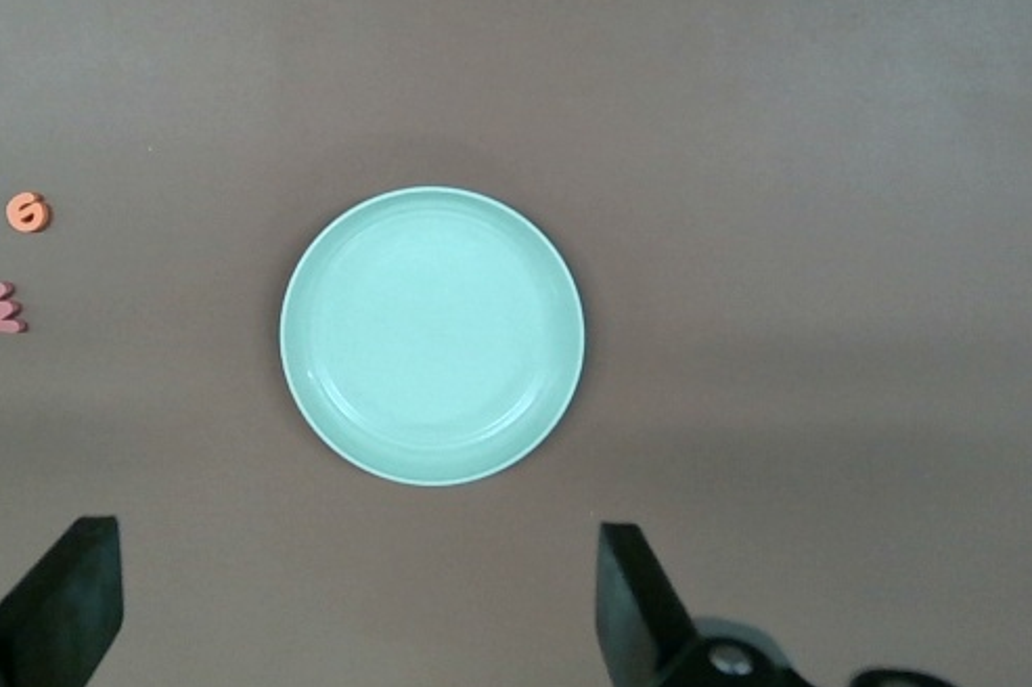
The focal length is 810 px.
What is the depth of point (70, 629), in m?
0.127
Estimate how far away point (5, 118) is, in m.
0.547
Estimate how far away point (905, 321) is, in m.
0.540
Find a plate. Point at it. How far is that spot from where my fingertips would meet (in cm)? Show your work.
Where the fingertips would meet: at (366, 541), depth: about 16.4 cm
Plate: at (430, 321), depth: about 54.5 cm
Ahead = object depth - fingertip depth = 54.5 - 16.4 = 38.1 cm
Right of the fingertips: about 1.8 cm
Down from the fingertips: about -0.9 cm
Total distance = sqrt(ahead^2 + right^2 + down^2) = sqrt(38.1^2 + 1.8^2 + (-0.9)^2) = 38.2 cm
